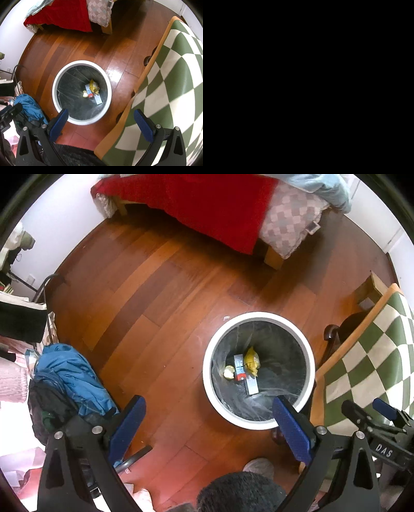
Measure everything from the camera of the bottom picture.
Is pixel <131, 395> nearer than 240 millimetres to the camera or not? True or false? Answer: False
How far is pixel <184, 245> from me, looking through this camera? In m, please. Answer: 0.730 metres
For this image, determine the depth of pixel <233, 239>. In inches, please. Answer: 22.5 inches
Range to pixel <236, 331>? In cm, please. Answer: 36.7 centimetres
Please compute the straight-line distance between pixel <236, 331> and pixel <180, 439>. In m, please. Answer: 0.461 metres
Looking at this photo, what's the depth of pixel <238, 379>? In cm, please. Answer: 52.4 centimetres
